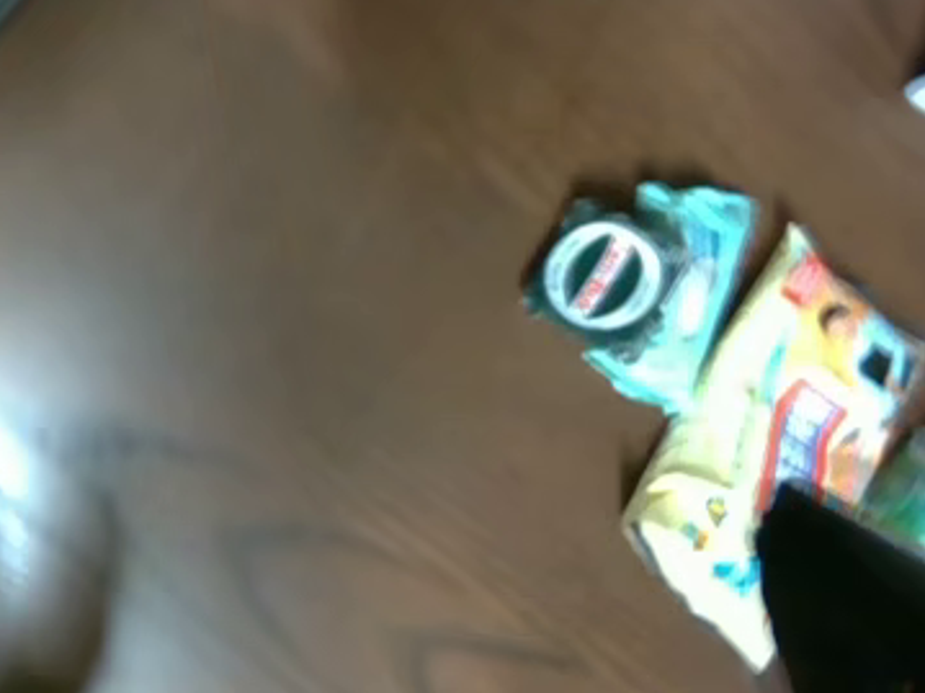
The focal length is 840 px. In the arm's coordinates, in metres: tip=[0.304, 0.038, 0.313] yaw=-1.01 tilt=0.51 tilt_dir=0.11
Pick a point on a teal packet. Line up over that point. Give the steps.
Teal packet: at (653, 374)
Where the gripper would land: (204, 298)
Error right in the picture ≈ 0.224 m
Error up in the picture ≈ -0.038 m
Picture right, in the arm's axes = (cos(yaw), sin(yaw)) = (cos(-1.01), sin(-1.01)) = (0.532, -0.847)
Picture up, in the arm's axes = (-sin(yaw), cos(yaw)) = (0.847, 0.532)
Move = error right × picture right + error up × picture up = 0.224 × (0.532, -0.847) + (-0.038) × (0.847, 0.532) = (0.087, -0.210) m
New position = tip + move = (0.304, 0.038) + (0.087, -0.210) = (0.391, -0.172) m
Length of the move = √(0.087² + (-0.210)²) = 0.227 m
Already lined up (within 0.02 m)? 0.227 ≥ 0.02, so no
